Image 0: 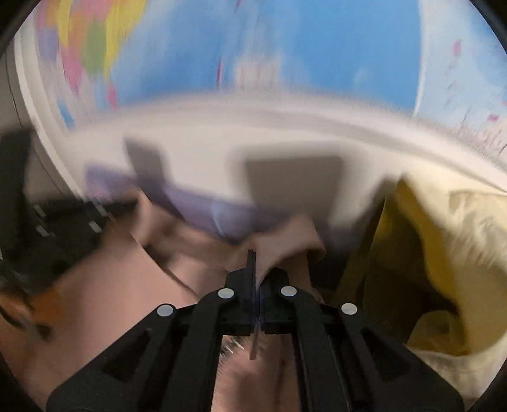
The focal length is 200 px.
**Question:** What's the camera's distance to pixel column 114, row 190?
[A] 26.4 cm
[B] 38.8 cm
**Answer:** A

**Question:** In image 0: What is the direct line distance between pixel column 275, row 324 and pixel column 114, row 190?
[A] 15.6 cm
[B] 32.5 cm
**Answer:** B

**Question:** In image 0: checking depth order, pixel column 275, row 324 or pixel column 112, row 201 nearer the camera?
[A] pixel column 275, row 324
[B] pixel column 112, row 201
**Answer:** A

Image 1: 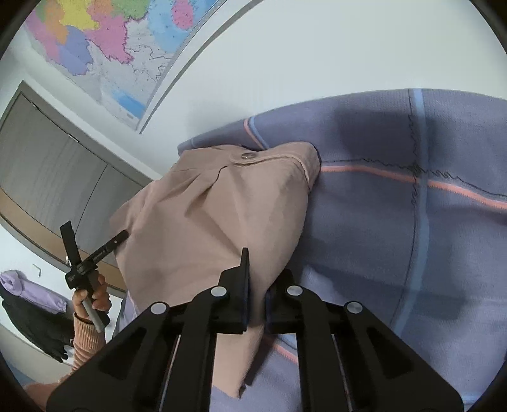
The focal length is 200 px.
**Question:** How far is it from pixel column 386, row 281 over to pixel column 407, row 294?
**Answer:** 1.9 cm

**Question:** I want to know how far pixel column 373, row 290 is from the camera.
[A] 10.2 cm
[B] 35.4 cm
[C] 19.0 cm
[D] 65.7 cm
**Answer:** A

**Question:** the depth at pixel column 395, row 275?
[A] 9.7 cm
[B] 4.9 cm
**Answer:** A

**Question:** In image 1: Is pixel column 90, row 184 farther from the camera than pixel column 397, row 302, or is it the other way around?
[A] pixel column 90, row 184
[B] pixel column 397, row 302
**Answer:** A

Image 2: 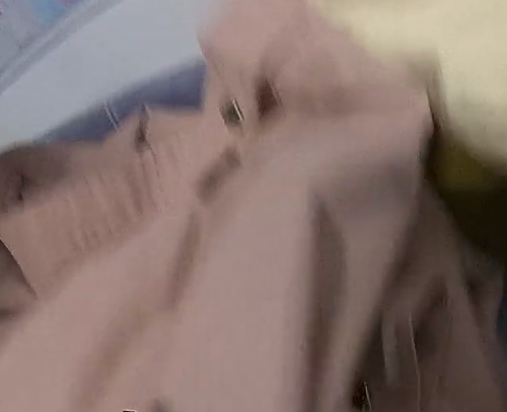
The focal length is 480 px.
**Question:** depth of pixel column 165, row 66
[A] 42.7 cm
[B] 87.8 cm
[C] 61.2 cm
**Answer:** A

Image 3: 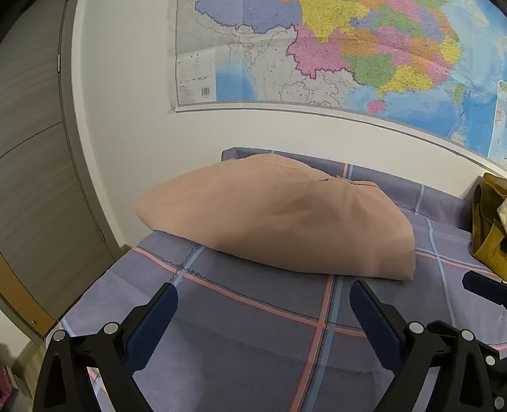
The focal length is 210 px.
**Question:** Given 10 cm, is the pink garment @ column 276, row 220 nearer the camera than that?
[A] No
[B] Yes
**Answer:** A

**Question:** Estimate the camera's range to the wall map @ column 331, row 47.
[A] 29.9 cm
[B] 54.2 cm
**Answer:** A

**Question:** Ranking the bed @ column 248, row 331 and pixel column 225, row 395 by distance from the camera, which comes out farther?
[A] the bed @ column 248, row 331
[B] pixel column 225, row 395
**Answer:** A

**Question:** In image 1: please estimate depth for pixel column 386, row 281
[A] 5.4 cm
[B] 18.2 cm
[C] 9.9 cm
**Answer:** C

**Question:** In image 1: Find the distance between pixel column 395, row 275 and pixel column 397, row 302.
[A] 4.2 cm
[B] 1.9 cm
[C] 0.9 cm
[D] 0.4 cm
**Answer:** B

